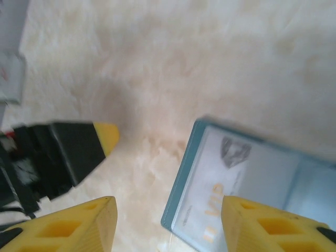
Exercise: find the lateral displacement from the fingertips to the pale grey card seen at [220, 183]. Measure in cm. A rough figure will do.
4 centimetres right.
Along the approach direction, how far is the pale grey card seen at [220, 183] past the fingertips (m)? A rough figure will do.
0.06 metres along the approach axis.
